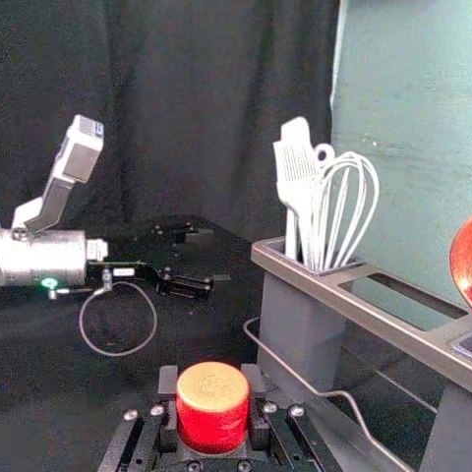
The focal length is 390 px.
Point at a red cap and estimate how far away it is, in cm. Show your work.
Position in the image: (213, 388)
Edge pixels: (177, 408), (247, 408)
Apparent size = 247 − 177 = 70 px
True size ≈ 2.4 cm
Depth = focal length × true size ÷ apparent size = 390 × 2.4 ÷ 70 = 13.4 cm
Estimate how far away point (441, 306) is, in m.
0.246
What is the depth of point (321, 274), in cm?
26.9
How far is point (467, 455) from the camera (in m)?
0.200
